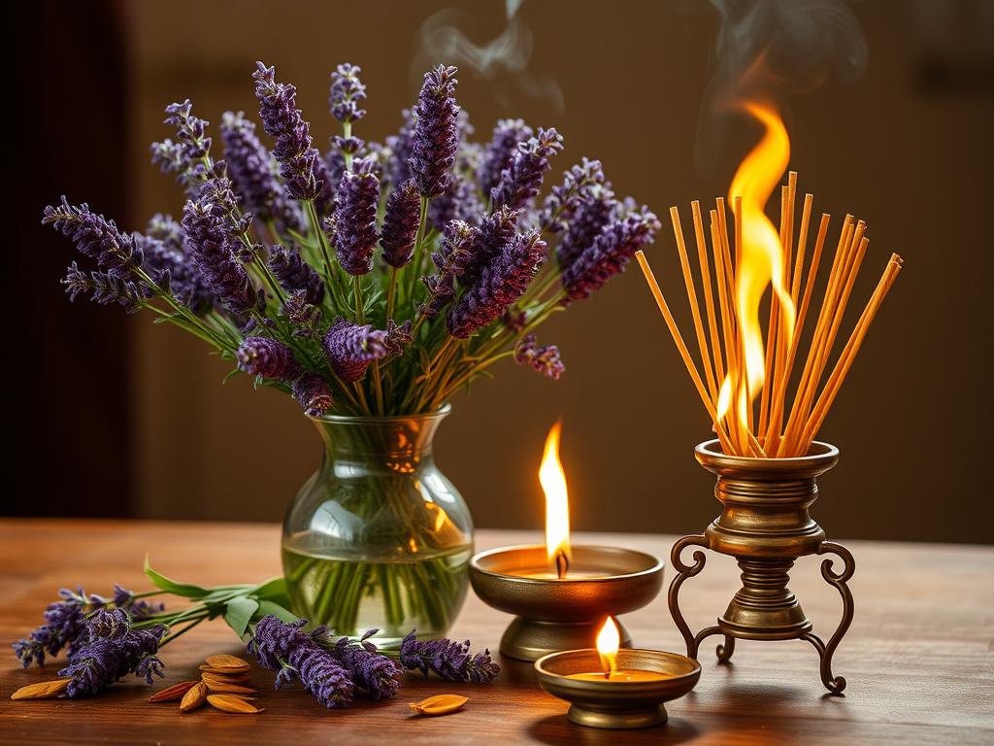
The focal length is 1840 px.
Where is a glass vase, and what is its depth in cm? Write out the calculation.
Pixel: (378, 531)
Edges: (376, 418), (380, 645)
Size in pixels = sqrt((380 - 376)^2 + (645 - 418)^2) = 227 px
Actual size ≈ 13.6 cm
Depth = focal length * actual size / size in pixels = 1840 * 13.6 / 227 = 110.2 cm
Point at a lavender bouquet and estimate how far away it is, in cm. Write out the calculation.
Pixel: (366, 282)
Edges: (48, 207), (560, 366)
Size in pixels = sqrt((560 - 48)^2 + (366 - 207)^2) = 536 px
Actual size ≈ 31.8 cm
Depth = focal length * actual size / size in pixels = 1840 * 31.8 / 536 = 109.2 cm
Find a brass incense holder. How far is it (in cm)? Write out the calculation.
Pixel: (767, 551)
Edges: (758, 459), (832, 693)
Size in pixels = sqrt((832 - 758)^2 + (693 - 459)^2) = 245 px
Actual size ≈ 13.8 cm
Depth = focal length * actual size / size in pixels = 1840 * 13.8 / 245 = 103.6 cm
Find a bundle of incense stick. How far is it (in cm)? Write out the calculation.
Pixel: (782, 328)
Edges: (760, 456), (792, 171)
Size in pixels = sqrt((792 - 760)^2 + (456 - 171)^2) = 287 px
Actual size ≈ 16.5 cm
Depth = focal length * actual size / size in pixels = 1840 * 16.5 / 287 = 105.8 cm
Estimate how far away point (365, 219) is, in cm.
100.6
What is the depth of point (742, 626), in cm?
105.7
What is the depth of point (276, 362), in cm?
101.6
